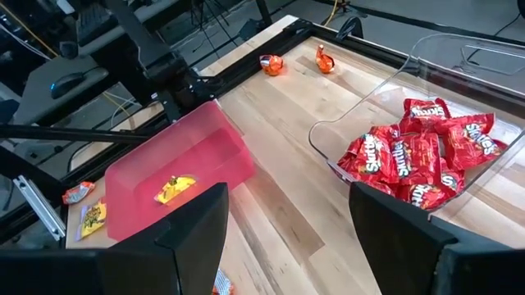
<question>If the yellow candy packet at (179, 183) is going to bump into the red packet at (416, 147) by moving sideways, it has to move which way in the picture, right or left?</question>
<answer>right</answer>
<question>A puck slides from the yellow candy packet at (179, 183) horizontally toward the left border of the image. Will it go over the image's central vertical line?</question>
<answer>no</answer>
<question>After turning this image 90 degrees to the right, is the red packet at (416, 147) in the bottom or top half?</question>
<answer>bottom</answer>
